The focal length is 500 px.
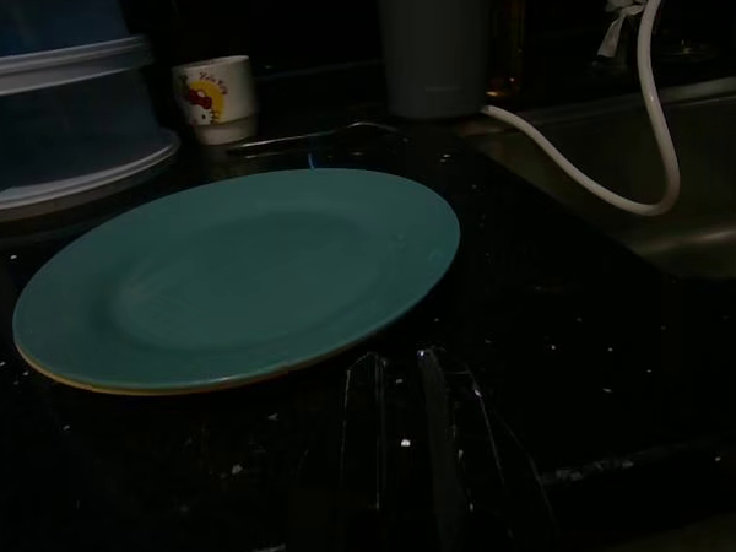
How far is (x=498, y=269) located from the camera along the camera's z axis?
0.253 meters

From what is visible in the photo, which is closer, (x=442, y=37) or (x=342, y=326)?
(x=342, y=326)

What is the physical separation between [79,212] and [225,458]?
0.325m

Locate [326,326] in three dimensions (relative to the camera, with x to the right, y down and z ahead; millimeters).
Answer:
(-17, 22, 210)

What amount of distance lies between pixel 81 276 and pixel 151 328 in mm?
66

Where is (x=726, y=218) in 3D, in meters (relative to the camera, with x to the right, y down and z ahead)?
(0.457, -0.073, 0.619)

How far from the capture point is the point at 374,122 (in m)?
0.509

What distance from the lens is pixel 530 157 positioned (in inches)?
22.36

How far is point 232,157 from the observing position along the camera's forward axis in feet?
1.626

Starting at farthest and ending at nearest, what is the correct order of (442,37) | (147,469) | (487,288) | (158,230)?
(442,37) → (158,230) → (487,288) → (147,469)

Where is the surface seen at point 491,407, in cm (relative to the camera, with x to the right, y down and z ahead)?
(2.0, 2.1, 7.9)

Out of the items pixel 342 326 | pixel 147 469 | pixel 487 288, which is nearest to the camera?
pixel 147 469

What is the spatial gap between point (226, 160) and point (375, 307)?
339 millimetres

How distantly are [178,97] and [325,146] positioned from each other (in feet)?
0.586

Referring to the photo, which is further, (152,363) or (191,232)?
(191,232)

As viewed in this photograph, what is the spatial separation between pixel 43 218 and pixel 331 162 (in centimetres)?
24.4

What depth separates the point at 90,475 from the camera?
0.169m

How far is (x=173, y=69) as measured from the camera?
51.5 cm

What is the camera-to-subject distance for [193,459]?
170mm

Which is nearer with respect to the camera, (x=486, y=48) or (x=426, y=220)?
(x=426, y=220)

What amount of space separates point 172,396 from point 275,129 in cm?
41.7

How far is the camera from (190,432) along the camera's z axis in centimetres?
18.0

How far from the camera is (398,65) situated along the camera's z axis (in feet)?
1.683
